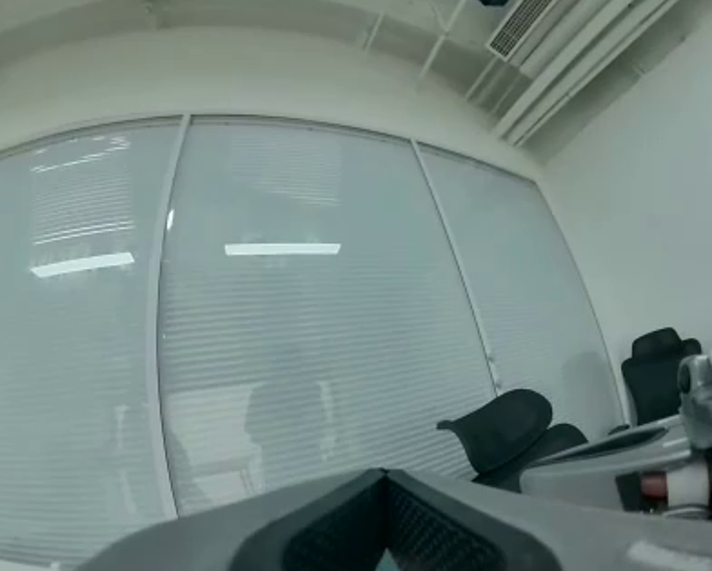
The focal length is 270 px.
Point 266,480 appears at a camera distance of 55.1 cm.
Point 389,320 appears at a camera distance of 85.6 cm.
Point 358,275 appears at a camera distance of 89.9 cm.
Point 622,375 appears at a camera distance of 113.0 cm.
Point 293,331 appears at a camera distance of 75.1 cm.
